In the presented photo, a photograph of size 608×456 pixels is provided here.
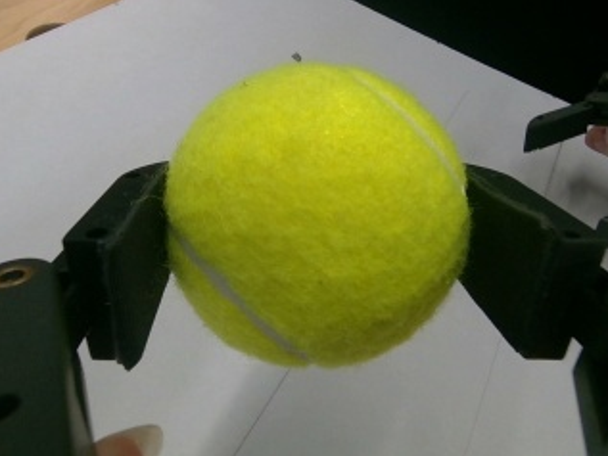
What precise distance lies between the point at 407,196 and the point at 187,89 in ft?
0.91

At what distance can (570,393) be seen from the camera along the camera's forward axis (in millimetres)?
236

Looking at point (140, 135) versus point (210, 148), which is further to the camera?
point (140, 135)

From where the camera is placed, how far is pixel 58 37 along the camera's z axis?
1.046 ft

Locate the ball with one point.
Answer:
(317, 215)

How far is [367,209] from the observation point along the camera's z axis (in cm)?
8.0

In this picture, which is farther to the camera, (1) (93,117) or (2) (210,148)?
(1) (93,117)

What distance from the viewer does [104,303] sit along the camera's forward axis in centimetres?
7.6

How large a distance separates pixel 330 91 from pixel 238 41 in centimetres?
32.1

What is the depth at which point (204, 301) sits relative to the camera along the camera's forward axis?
3.60 inches

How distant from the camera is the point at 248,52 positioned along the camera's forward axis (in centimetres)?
36.0

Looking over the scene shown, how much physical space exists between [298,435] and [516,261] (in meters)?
0.14

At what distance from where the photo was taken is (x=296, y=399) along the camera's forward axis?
0.651ft

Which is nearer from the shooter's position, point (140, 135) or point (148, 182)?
point (148, 182)

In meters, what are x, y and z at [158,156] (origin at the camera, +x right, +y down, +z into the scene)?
(-0.096, -0.047, 0.269)

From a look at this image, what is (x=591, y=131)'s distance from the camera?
1.000ft

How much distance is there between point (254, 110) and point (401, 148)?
0.100 ft

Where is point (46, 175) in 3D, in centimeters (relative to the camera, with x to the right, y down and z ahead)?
(-15.5, -3.2, 24.1)
